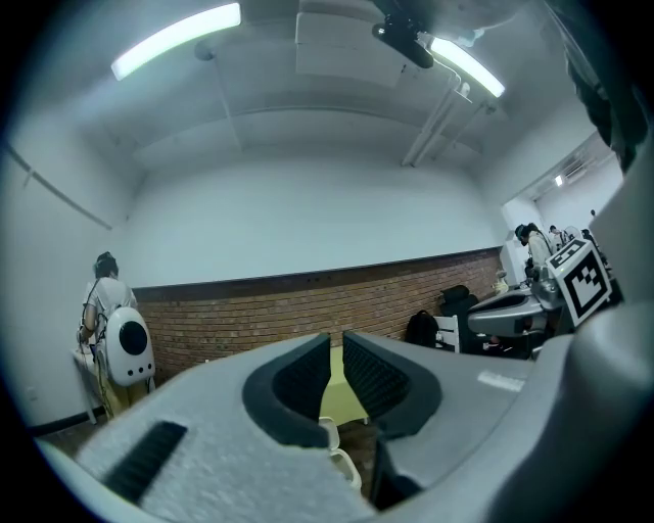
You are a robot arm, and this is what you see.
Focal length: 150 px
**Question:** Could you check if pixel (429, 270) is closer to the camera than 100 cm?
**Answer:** Nope.

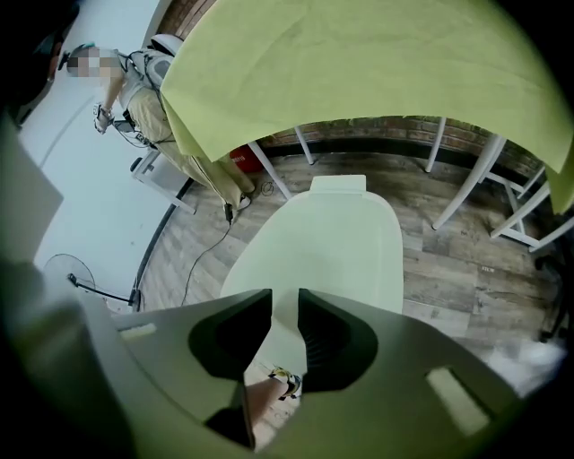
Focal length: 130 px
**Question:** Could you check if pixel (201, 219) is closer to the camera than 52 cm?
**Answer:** Nope.

